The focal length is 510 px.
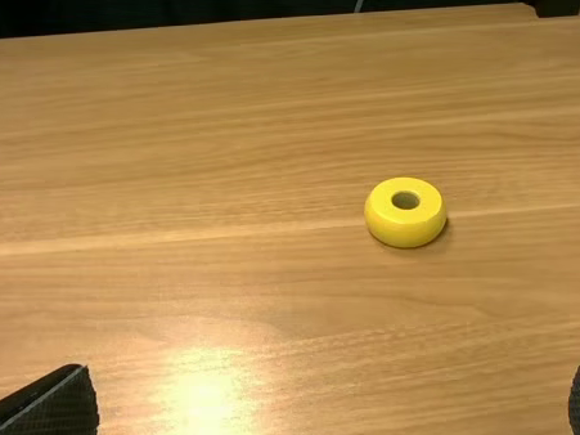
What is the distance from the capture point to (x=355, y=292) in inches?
10.62

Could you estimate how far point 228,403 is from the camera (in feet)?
0.752

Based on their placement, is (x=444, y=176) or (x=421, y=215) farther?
(x=444, y=176)

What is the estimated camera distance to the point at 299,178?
34.9cm

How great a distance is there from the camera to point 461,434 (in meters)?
0.206

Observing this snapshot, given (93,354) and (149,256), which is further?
(149,256)

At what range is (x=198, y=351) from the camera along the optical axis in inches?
9.93

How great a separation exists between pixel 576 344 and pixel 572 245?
71 mm

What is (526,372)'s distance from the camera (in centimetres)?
22.4

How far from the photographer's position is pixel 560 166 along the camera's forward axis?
1.093 ft

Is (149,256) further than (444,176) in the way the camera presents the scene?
No

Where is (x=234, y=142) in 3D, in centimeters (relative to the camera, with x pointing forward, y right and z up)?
(39.2, -4.2, 5.8)

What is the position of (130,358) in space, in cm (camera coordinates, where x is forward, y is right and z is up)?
(25.3, -7.8, -6.9)

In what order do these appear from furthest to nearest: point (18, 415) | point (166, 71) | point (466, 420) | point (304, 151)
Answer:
point (166, 71)
point (304, 151)
point (466, 420)
point (18, 415)

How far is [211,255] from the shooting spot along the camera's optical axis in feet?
0.989

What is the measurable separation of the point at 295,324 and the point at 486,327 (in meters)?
0.096

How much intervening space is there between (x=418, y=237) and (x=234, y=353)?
0.119m

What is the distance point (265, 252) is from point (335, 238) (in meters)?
0.042

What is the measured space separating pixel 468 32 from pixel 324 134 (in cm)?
23.6

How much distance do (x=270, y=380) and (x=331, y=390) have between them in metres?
0.029

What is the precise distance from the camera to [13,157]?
15.83 inches

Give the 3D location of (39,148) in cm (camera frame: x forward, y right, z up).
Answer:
(40.9, -19.6, 5.4)

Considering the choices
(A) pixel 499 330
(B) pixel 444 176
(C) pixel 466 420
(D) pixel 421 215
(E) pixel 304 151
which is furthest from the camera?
(E) pixel 304 151
